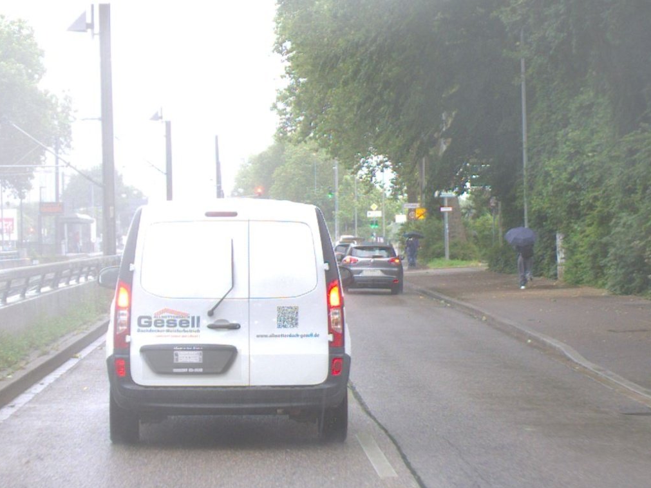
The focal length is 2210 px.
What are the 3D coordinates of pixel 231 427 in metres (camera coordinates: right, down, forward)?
(-0.64, 1.23, 14.95)

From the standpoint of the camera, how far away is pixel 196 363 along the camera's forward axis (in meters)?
15.0

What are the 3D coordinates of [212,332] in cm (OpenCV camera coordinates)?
(-77, 60, 1497)

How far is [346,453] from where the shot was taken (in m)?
15.2

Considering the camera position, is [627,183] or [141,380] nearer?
[141,380]

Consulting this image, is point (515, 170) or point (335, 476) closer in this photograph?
point (335, 476)

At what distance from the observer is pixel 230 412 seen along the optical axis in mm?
14945

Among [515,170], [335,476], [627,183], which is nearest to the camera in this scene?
[335,476]

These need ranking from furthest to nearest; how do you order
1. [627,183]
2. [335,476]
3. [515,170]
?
[515,170] > [627,183] > [335,476]

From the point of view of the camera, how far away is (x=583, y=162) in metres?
61.6

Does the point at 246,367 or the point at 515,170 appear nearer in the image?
the point at 246,367

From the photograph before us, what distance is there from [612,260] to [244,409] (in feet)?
139

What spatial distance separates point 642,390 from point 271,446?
746 centimetres

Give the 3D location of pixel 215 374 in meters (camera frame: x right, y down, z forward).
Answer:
(-0.75, 0.88, 14.99)

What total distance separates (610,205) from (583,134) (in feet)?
12.0

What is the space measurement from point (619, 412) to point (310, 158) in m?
5.83

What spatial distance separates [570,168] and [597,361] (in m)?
34.5

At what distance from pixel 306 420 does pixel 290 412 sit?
139 mm

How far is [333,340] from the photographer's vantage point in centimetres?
1503

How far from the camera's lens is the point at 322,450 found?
15.2m

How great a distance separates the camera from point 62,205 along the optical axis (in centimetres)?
1492

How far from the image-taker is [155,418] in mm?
14972

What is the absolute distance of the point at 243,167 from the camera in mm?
15072
